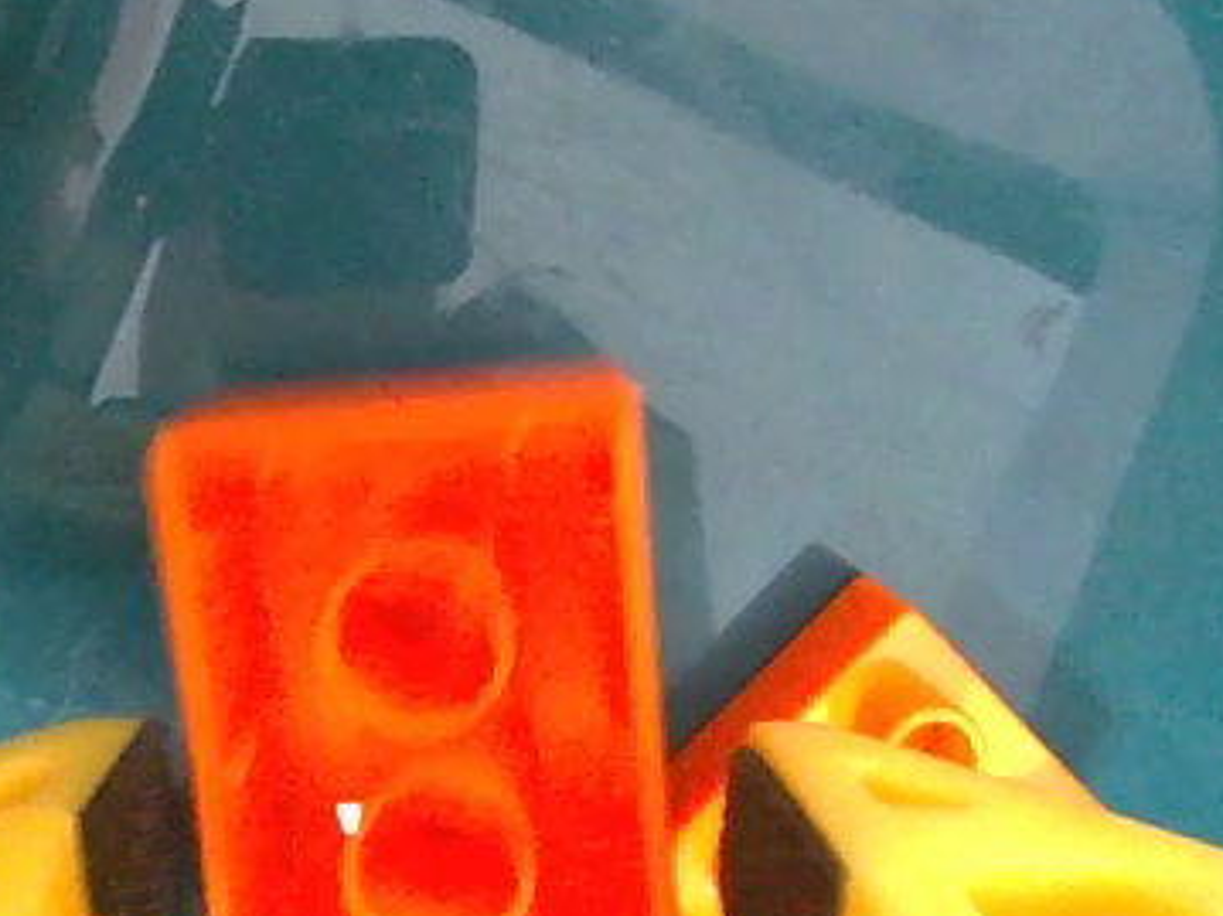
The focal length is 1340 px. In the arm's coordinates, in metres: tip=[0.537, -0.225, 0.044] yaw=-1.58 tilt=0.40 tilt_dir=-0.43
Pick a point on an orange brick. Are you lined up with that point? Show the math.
Orange brick: at (413, 696)
Spot straight below the gripper: (446, 785)
Gap right in the picture ≈ -0.003 m
Gap up in the picture ≈ 0.009 m
Picture right, in the arm's axes = (cos(yaw), sin(yaw)) = (cos(-1.58), sin(-1.58)) = (-0.009, -1.000)
Picture up, in the arm's axes = (-sin(yaw), cos(yaw)) = (1.000, -0.009)
Move = gap right · picture right + gap up · picture up = -0.003 · (-0.009, -1.000) + 0.009 · (1.000, -0.009) = (0.009, 0.003) m
Goal = tip + move = (0.537, -0.225) + (0.009, 0.003) = (0.546, -0.222) m
Distance to move = √(0.009² + 0.003²) = 0.009 m
Lined up (within 0.02 m)? 0.009 < 0.02, so yes
